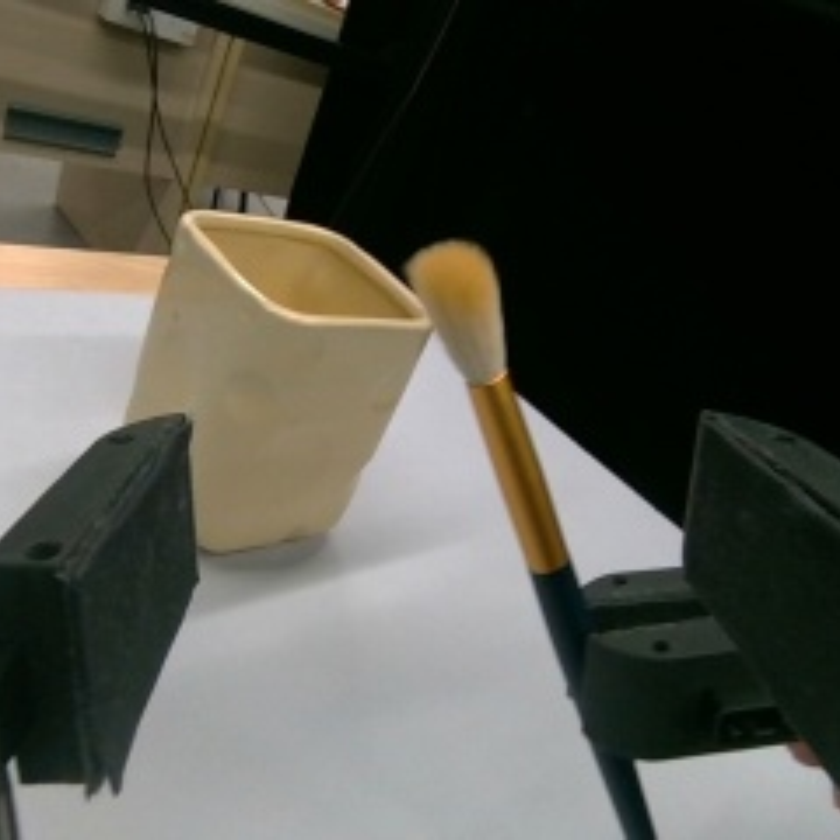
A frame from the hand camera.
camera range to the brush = 107 millimetres
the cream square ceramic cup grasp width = 97 millimetres
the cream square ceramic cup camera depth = 236 millimetres
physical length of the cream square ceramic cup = 136 millimetres
